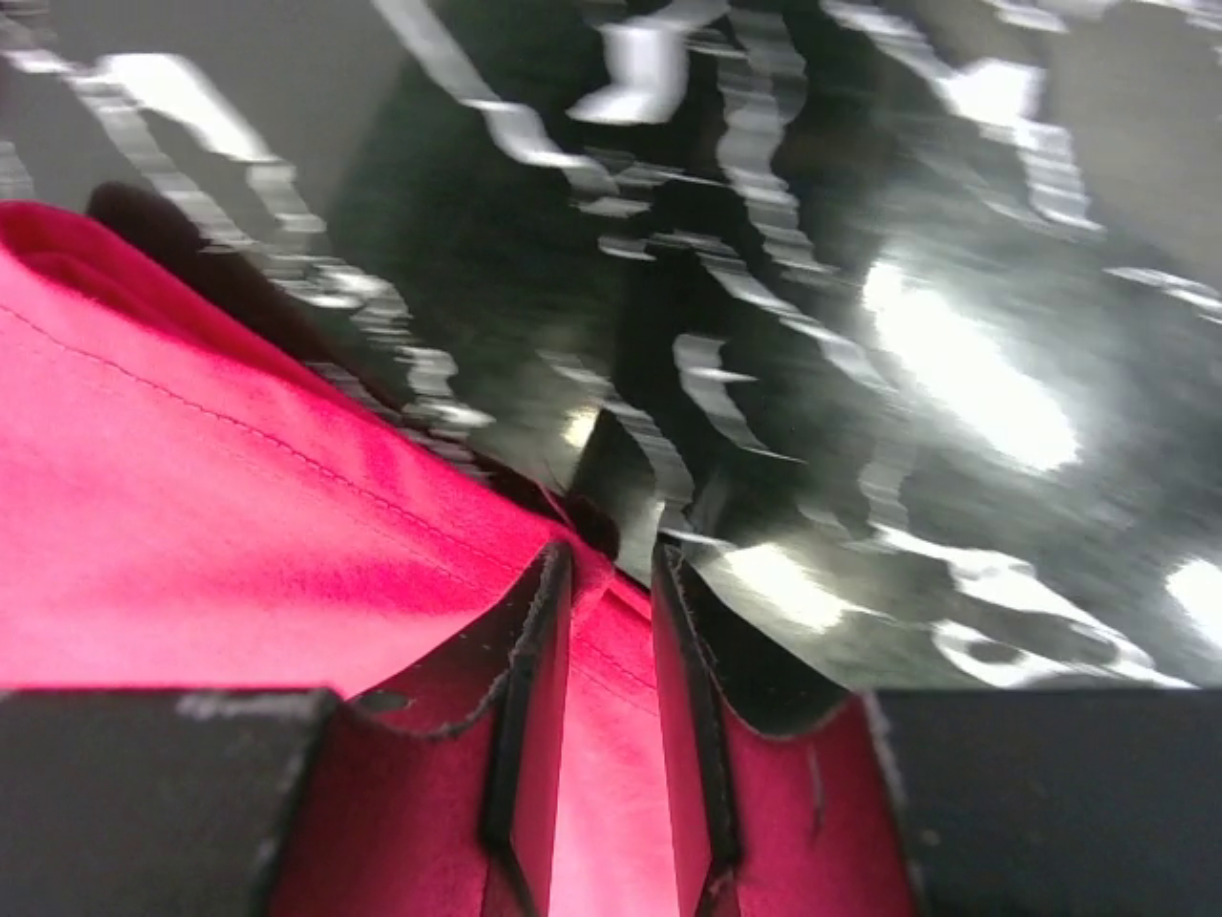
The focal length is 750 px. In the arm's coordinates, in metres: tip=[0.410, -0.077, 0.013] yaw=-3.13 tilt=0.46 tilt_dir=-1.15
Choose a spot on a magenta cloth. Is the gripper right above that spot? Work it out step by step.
Magenta cloth: pixel (214, 524)
Where the gripper would land: (612, 558)
Gap right in the image ≈ -0.094 m
Gap up in the image ≈ -0.004 m
Image right, in the arm's axes = (cos(yaw), sin(yaw)) = (cos(-3.13), sin(-3.13)) = (-1.000, -0.012)
Image up, in the arm's axes = (-sin(yaw), cos(yaw)) = (0.012, -1.000)
Move = gap right × image right + gap up × image up = -0.094 × (-1.000, -0.012) + (-0.004) × (0.012, -1.000) = (0.094, 0.005) m
Target = tip + move = (0.410, -0.077) + (0.094, 0.005) = (0.504, -0.072) m
Distance to move = √(0.094² + 0.005²) = 0.094 m
Lined up (within 0.02 m)? 0.094 ≥ 0.02, so no
